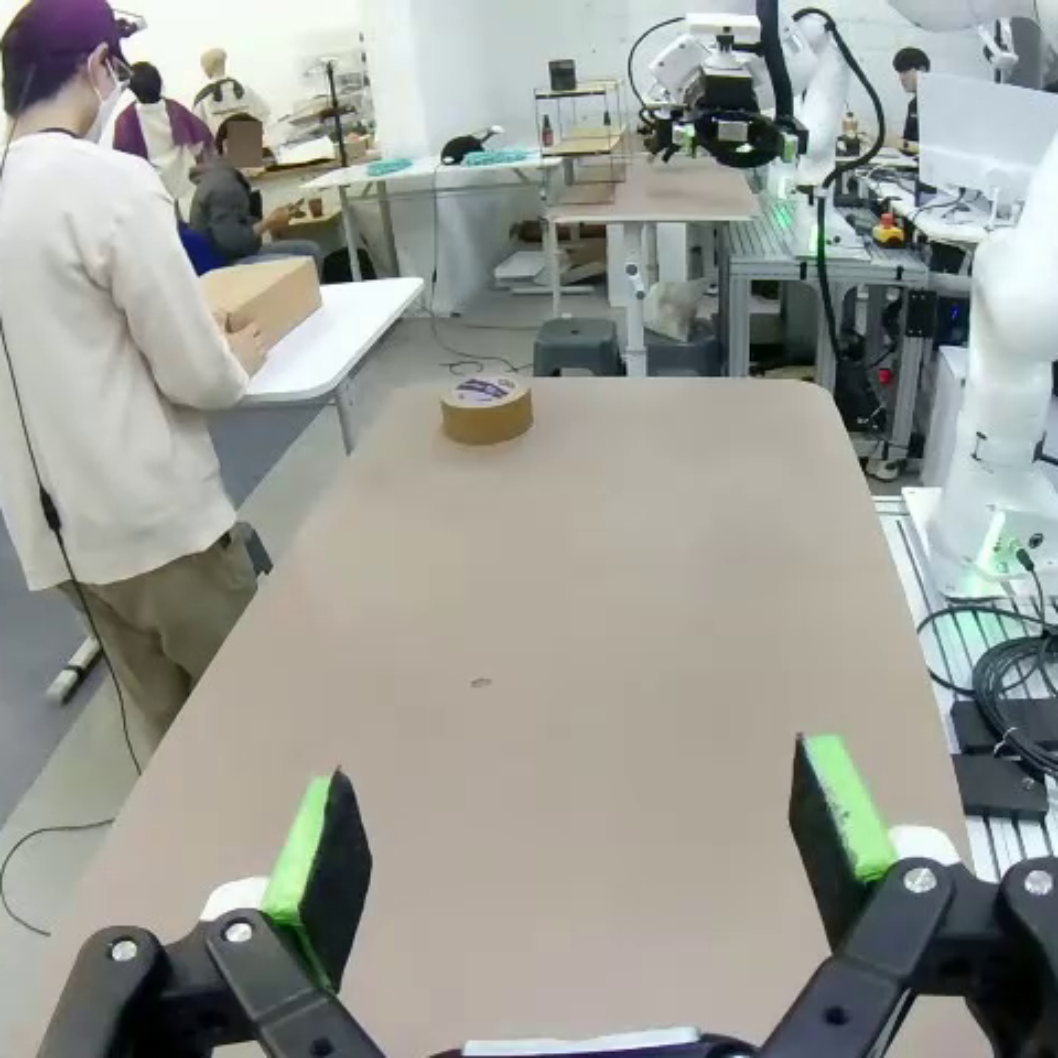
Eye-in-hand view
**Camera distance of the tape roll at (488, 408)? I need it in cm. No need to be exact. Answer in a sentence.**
From the lens, the tape roll at (488, 408) is about 92cm away.

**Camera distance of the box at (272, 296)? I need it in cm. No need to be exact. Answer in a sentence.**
From the lens, the box at (272, 296) is about 131cm away.

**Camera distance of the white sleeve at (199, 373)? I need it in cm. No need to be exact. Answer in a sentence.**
From the lens, the white sleeve at (199, 373) is about 89cm away.

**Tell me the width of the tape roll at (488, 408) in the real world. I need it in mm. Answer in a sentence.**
The physical width of the tape roll at (488, 408) comes out to 106mm.

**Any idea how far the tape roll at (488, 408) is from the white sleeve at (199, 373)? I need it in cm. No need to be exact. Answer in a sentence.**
The distance of the tape roll at (488, 408) from the white sleeve at (199, 373) is about 35cm.

